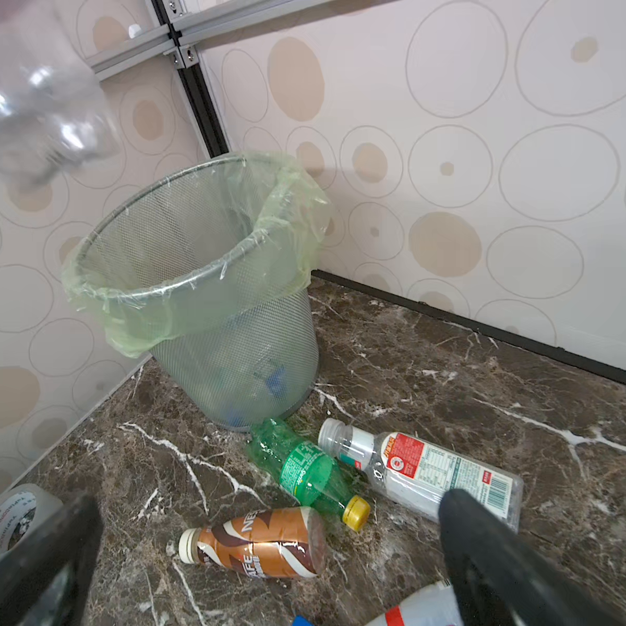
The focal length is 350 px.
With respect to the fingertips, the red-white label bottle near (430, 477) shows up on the right side of the frame.
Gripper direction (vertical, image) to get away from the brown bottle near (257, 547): up.
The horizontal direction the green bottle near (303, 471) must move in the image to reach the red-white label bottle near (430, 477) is right.
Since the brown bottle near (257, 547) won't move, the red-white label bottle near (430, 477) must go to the left in the image to meet it.
